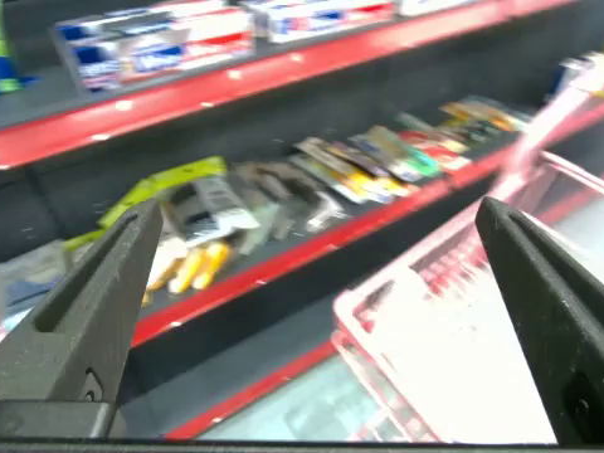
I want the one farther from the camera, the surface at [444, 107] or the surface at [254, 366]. The farther one is the surface at [444, 107].
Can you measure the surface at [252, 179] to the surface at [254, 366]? The distance is about 49.8 cm.
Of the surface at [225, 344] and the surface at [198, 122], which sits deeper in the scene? The surface at [225, 344] is the farther one.
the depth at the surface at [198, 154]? Its depth is about 93.4 cm.
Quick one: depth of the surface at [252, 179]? Roughly 95.4 cm from the viewpoint.
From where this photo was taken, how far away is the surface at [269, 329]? 115.7 cm or so.
